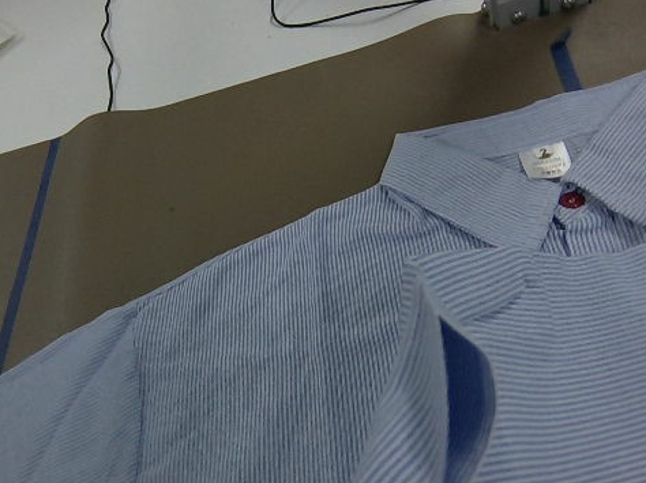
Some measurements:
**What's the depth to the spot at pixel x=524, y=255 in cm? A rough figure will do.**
35

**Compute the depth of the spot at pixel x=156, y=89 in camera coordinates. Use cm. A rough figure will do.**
72

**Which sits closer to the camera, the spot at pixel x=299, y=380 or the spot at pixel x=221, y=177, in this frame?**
spot at pixel x=299, y=380

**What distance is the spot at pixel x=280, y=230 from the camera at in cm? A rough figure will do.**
40

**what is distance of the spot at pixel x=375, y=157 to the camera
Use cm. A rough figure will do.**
42

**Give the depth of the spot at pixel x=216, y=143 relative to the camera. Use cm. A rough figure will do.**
47

